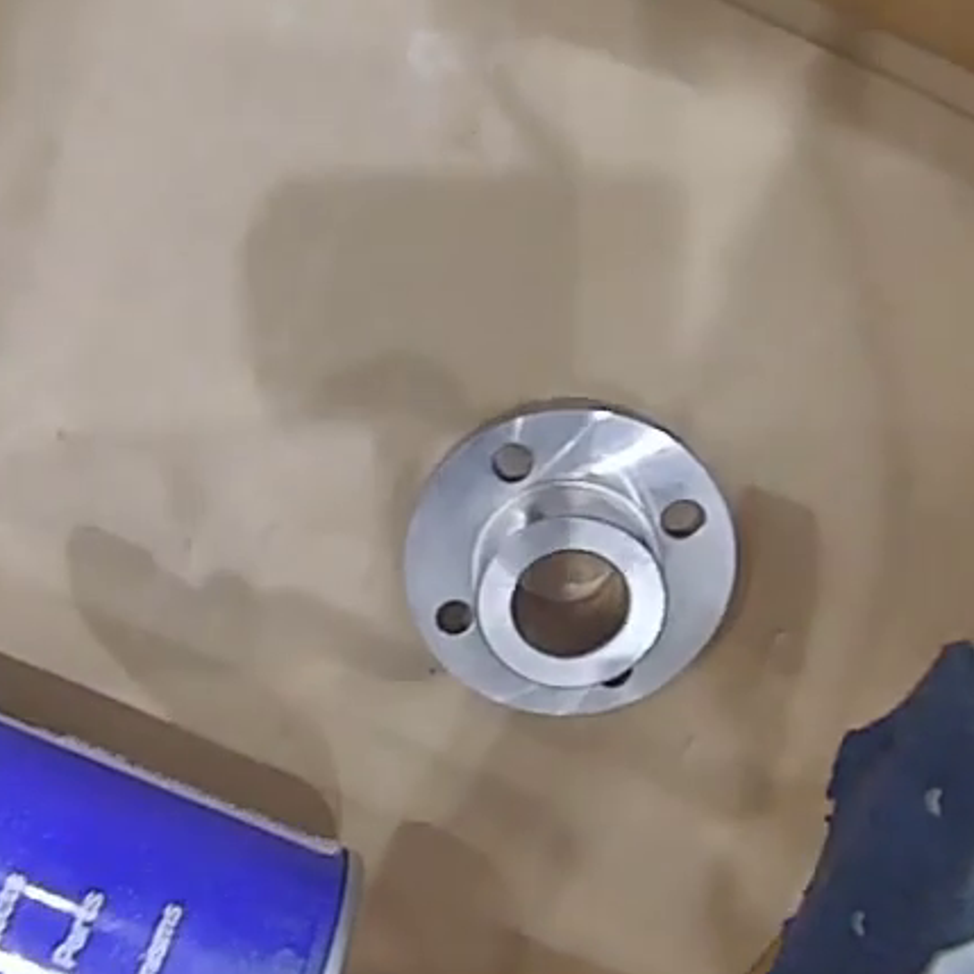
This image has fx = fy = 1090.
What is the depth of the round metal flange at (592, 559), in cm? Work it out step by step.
True size ≈ 5.7 cm
Edge pixels: (405, 559), (736, 559)
Size in pixels = 736 − 405 = 331 px
Depth = focal length × true size ÷ size in pixels = 1090 × 5.7 ÷ 331 = 18.8 cm
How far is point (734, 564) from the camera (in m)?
0.186
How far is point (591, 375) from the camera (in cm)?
18.4
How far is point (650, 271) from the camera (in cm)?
17.6
